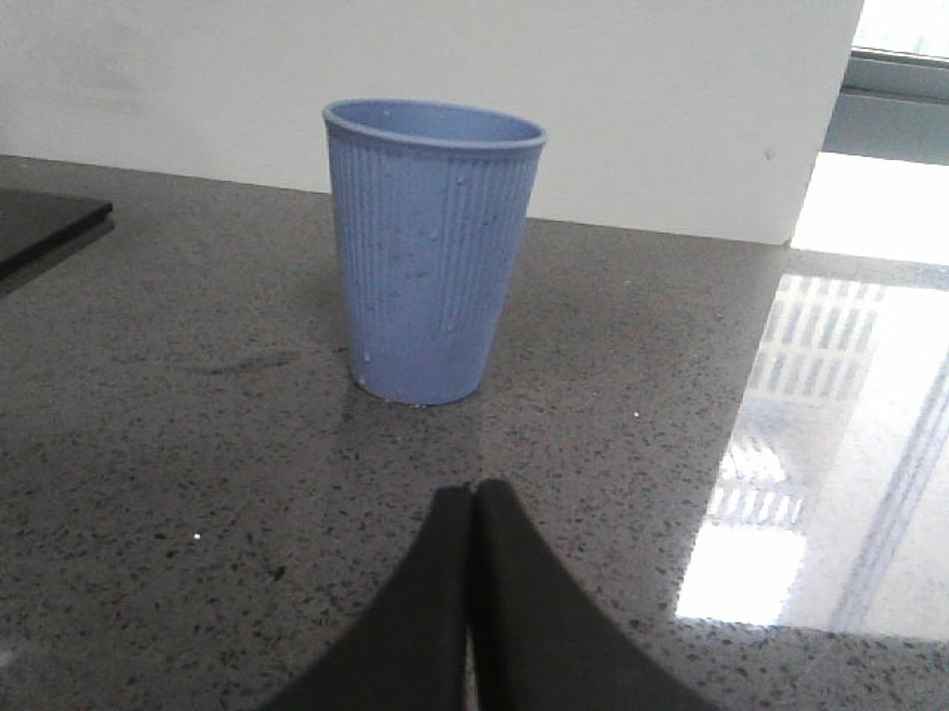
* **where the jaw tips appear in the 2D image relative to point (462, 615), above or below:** above
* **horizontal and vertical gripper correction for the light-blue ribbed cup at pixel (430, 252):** left: 1.6 cm; up: 1.1 cm
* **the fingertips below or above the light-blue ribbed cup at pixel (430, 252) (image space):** below
